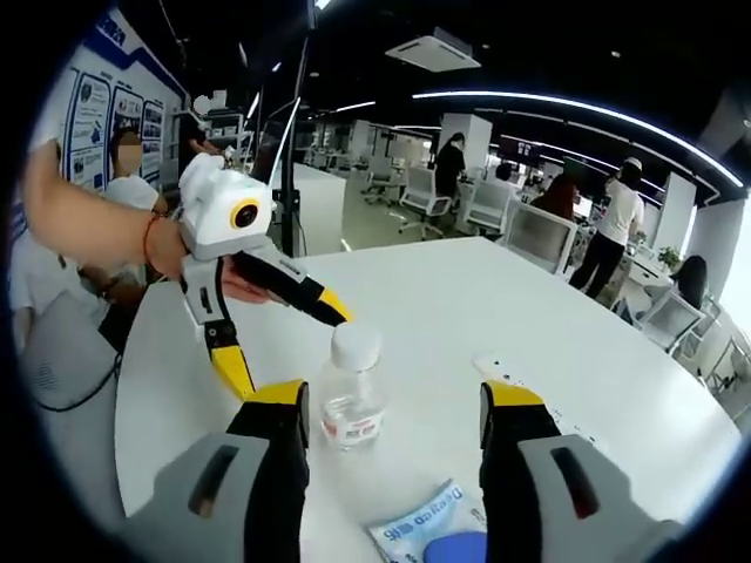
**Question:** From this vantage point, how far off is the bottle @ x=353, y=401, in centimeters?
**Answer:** 15.8 cm

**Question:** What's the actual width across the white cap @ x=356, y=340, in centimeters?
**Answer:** 3.1 cm

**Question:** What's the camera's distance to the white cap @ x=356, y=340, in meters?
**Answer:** 0.148 m

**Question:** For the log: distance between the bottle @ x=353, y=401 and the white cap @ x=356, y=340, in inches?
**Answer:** 2.0 in

